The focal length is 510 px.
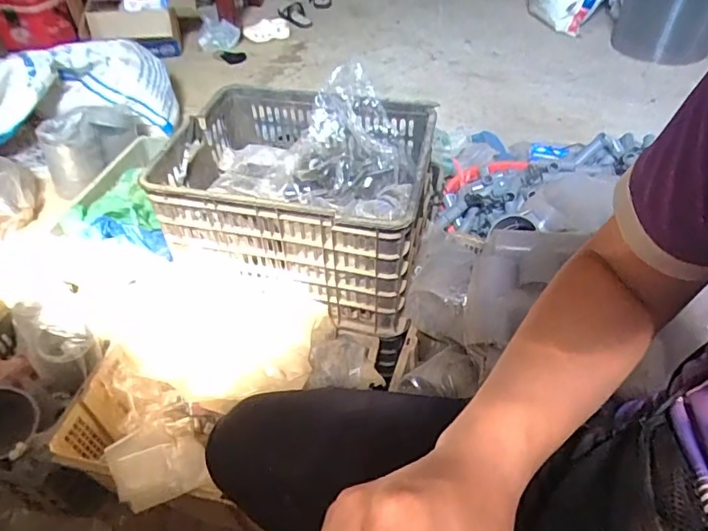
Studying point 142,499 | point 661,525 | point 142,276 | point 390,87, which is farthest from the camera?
point 390,87

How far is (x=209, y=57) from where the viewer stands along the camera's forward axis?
7.950 ft

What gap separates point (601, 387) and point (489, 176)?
110.2 centimetres

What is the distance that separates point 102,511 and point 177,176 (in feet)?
2.069

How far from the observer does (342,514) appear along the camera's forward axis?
21.3 cm

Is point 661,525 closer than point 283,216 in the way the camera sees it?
Yes

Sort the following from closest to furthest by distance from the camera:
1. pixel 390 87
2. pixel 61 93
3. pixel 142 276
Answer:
pixel 142 276
pixel 61 93
pixel 390 87

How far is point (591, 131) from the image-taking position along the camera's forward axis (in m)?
2.076

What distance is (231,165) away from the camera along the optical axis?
1.049 m

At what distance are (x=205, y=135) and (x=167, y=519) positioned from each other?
2.369 ft

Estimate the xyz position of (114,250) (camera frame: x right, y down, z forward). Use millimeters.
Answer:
(-519, -32, 1103)

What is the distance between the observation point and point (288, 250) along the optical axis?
33.04 inches

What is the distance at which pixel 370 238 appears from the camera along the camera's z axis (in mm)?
760

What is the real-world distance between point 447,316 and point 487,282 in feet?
0.357

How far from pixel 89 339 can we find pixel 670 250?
970mm

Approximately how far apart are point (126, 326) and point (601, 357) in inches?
43.07

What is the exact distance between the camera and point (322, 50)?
2684 millimetres

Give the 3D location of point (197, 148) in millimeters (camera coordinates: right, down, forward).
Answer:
(-301, -224, 977)

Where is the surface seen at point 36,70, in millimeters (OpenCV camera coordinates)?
(-1084, -666, 1741)

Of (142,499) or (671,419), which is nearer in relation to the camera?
(671,419)

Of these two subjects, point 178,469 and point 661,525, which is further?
point 178,469

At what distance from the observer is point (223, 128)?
1048 mm

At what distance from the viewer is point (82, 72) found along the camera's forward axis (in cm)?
174.9
